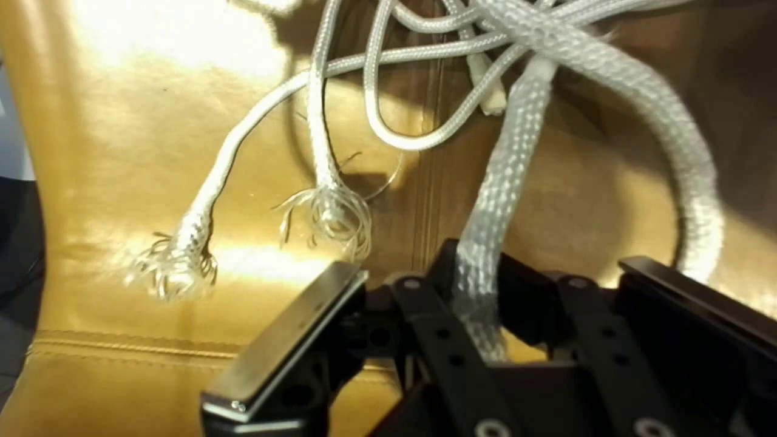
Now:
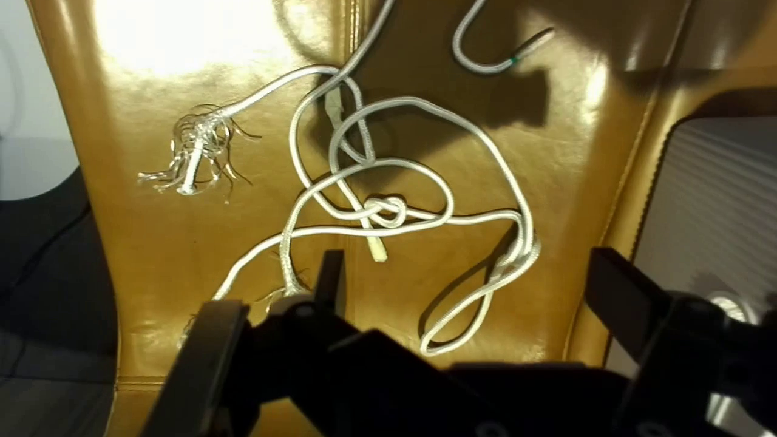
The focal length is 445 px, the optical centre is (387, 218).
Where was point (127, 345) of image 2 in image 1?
[54, 277]
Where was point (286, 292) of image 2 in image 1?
[318, 193]
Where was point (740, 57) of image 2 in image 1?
out of view
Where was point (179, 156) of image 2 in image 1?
out of view
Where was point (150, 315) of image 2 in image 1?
[91, 226]
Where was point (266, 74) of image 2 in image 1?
out of view
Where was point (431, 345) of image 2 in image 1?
hidden
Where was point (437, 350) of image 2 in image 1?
hidden
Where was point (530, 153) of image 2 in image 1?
out of view
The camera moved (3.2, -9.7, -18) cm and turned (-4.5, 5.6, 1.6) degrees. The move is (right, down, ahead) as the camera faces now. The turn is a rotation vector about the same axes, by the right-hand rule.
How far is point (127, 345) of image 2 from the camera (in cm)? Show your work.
In image 1: (54, 277)
Lens distortion: small
With the camera's turn undone = (54, 277) rotated by (4.5, -5.6, -1.6) degrees = (-15, 256)
Disparity in x = -15 − 127 = -142 px
Pixels from centre = -15 − 387 = -402 px
Depth = (focal length × move right − pixels from centre × move ahead) / disparity = (445 × 3.2 − (-402) × (-18)) / (-142) = (1424 − 7236) / (-142) = -5812 / (-142) = 40.9 cm
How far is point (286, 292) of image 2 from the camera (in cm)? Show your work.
In image 1: (318, 193)
Lens distortion: small
With the camera's turn undone = (318, 193) rotated by (4.5, -5.6, -1.6) degrees = (271, 159)
Disparity in y = 159 − 292 = -133 px
Pixels from centre = 159 − 218 = -59 px
Depth = (focal length × move down − pixels from centre × move ahead) / disparity = (445 × (-9.7) − (-59) × (-18)) / (-133) = (-4316.5 − 1062) / (-133) = -5378.5 / (-133) = 40.4 cm
